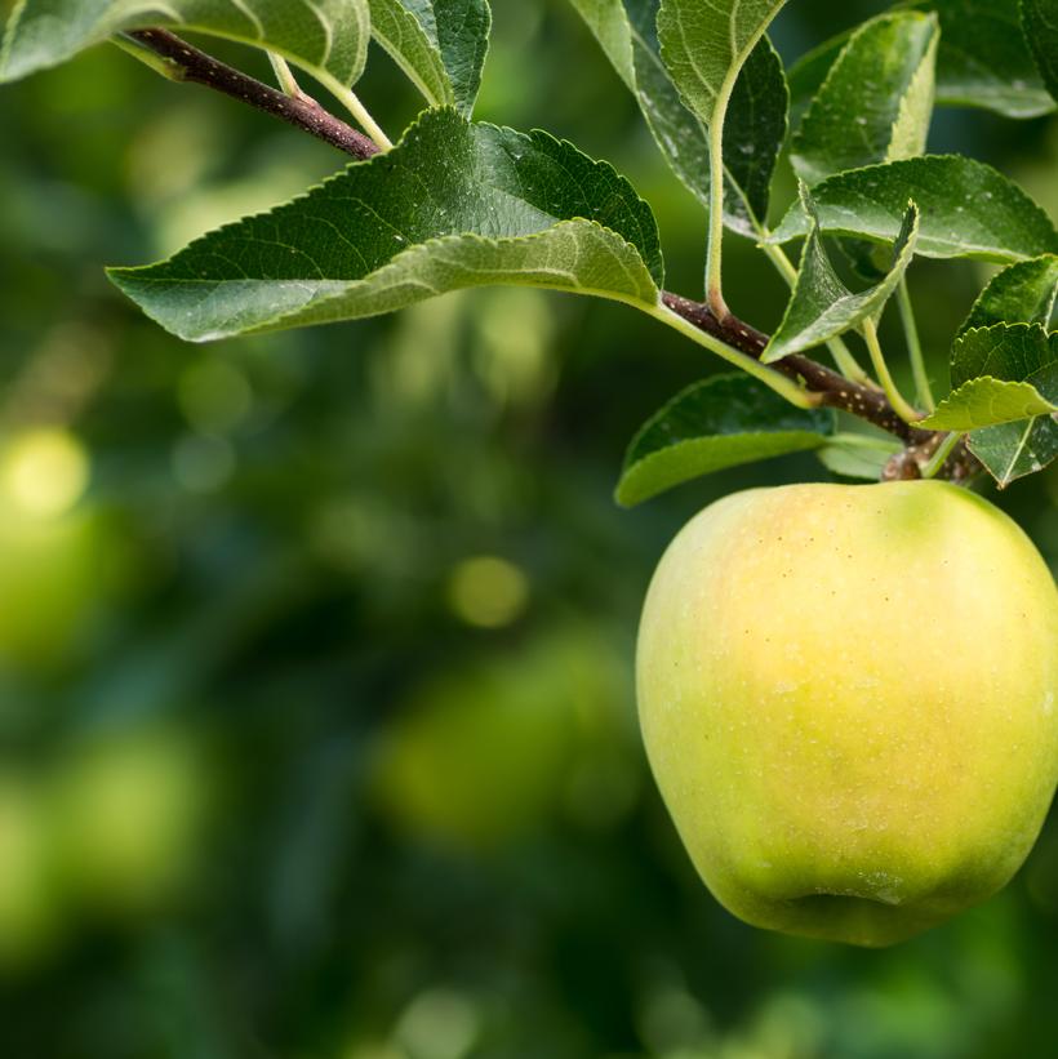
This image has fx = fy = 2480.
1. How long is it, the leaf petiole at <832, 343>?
It's about 3.6 centimetres long.
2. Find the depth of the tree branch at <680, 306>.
44.8 centimetres.
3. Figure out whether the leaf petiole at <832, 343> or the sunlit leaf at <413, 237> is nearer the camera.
That would be the sunlit leaf.
